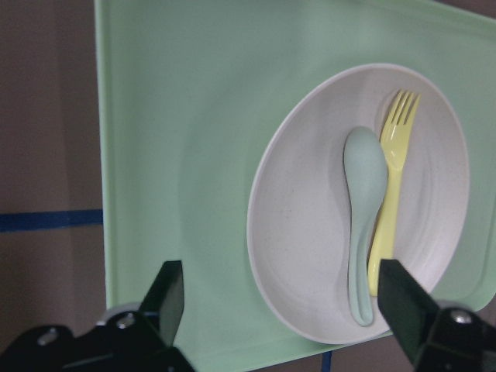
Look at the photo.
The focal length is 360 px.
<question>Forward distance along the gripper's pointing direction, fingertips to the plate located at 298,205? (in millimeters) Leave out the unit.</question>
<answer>95</answer>
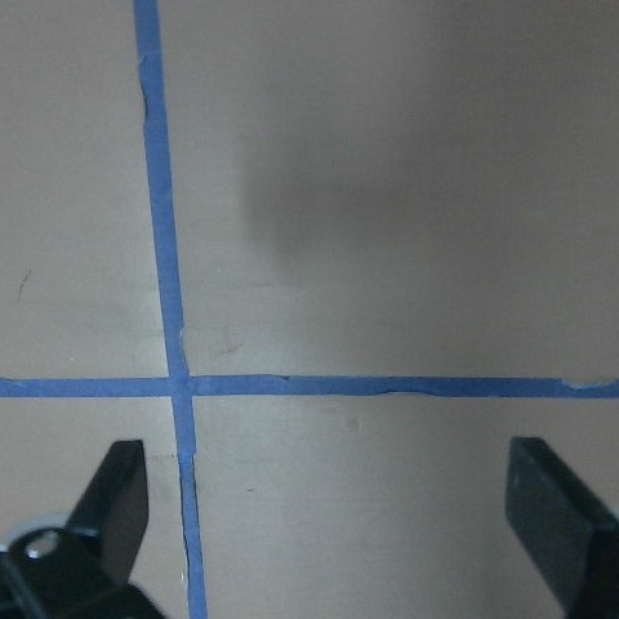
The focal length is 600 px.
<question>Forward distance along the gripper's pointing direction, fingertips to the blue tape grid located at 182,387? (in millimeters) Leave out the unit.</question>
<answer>126</answer>
